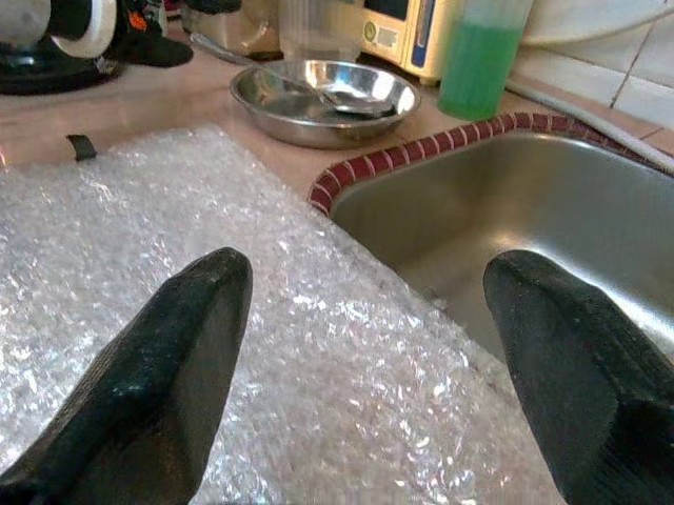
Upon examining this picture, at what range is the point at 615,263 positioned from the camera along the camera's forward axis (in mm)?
424

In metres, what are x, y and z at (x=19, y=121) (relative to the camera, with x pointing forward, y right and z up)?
(0.357, -0.269, 0.108)

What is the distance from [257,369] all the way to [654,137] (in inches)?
17.89

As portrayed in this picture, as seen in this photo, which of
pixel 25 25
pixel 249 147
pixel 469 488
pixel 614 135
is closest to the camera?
pixel 469 488

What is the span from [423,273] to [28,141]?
1.202ft

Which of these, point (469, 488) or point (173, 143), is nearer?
point (469, 488)

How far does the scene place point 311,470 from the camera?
12.9 centimetres

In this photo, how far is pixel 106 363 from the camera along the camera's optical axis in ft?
0.200

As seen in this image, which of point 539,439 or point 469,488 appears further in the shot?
point 469,488

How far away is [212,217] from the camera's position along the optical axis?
0.761ft

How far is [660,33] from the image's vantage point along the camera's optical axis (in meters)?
0.411

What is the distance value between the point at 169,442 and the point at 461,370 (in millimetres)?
122

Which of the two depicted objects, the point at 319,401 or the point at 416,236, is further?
the point at 416,236

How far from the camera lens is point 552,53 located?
0.492 metres

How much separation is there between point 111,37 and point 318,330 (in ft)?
0.762

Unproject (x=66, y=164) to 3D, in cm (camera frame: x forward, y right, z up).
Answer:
(27.4, -17.6, 5.5)

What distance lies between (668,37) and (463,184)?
0.787 feet

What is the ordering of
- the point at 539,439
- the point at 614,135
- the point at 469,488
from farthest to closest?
the point at 614,135, the point at 469,488, the point at 539,439

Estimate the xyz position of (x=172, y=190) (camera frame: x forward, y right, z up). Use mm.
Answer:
(252, -98, 34)

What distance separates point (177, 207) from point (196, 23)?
0.394 m

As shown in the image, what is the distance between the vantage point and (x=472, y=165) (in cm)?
41.3

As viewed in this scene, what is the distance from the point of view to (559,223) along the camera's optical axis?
1.485 ft

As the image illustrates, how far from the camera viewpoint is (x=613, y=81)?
454mm
